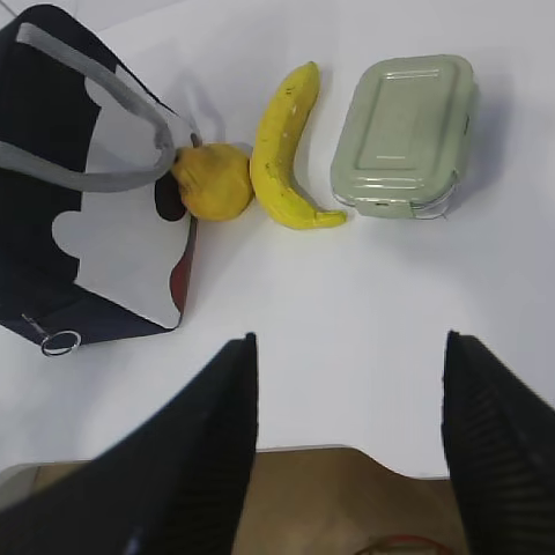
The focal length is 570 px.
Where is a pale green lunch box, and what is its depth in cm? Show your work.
Position in the image: (400, 161)
Opposite edges: (345, 123), (468, 145)
Size in the image = √((468 - 345)² + (145 - 123)²) = 125 px
Actual size ≈ 10.2 cm
Depth = focal length · actual size / size in the image = 570 · 10.2 / 125 = 46.5 cm
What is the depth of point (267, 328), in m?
0.478
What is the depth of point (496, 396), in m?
0.091
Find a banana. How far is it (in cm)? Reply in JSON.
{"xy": [287, 112], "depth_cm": 53.6}
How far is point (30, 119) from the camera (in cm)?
40.2
